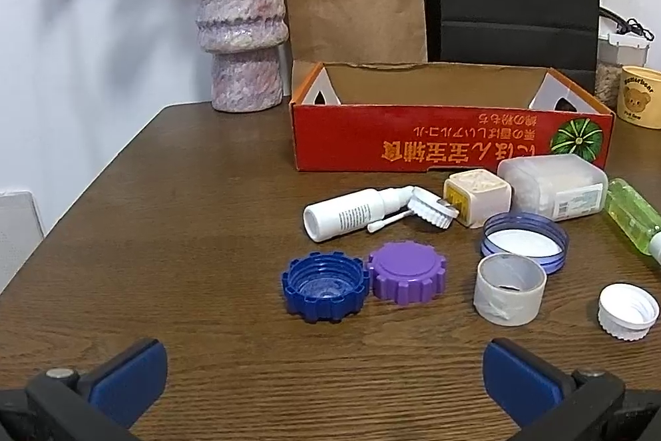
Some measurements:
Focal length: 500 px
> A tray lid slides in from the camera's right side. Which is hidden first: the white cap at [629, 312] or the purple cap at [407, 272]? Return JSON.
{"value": "the white cap"}
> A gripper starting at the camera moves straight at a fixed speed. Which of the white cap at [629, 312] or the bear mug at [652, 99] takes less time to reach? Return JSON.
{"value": "the white cap"}
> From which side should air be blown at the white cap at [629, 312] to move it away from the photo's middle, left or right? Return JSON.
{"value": "left"}
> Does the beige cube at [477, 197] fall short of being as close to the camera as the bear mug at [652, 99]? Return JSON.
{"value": "no"}
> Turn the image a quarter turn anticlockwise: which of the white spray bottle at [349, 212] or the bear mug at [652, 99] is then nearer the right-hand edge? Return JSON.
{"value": "the white spray bottle"}
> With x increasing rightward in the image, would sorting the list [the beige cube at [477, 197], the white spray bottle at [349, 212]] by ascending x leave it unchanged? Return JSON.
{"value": "no"}
